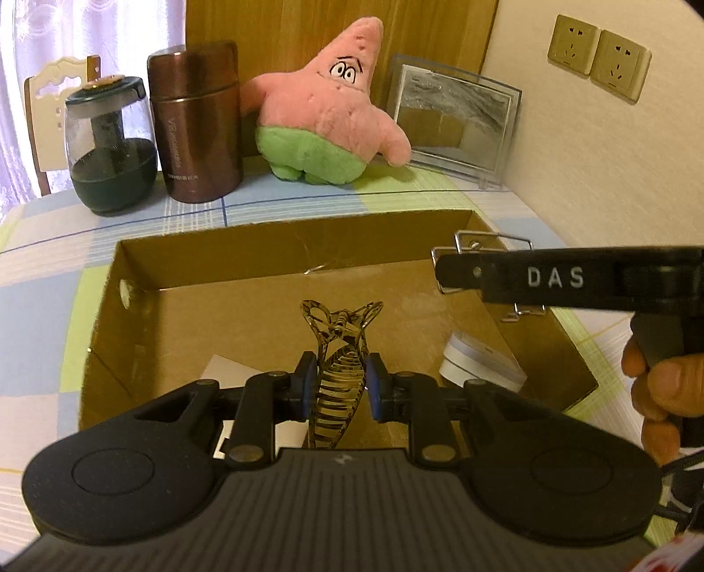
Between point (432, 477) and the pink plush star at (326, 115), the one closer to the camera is point (432, 477).
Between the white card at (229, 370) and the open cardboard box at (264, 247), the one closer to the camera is the white card.
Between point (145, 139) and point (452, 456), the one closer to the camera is point (452, 456).
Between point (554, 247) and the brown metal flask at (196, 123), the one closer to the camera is the brown metal flask at (196, 123).
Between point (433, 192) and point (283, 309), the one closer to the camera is point (283, 309).
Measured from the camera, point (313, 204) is thirty-nine centimetres away.
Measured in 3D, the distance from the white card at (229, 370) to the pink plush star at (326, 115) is twenty-eight centimetres.
